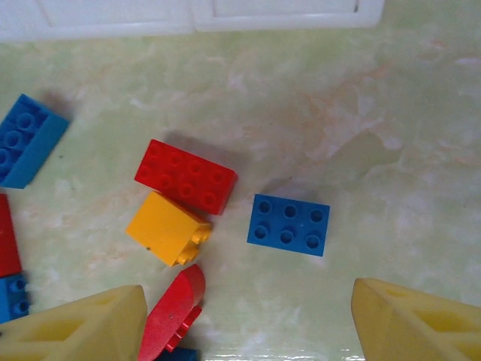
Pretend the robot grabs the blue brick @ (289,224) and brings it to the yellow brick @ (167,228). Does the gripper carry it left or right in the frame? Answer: Left
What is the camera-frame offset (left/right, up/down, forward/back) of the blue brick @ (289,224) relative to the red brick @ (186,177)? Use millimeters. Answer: 67 mm to the right / 30 mm down / 12 mm back
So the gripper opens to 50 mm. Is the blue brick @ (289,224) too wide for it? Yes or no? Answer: No
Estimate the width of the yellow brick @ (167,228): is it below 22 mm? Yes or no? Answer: No
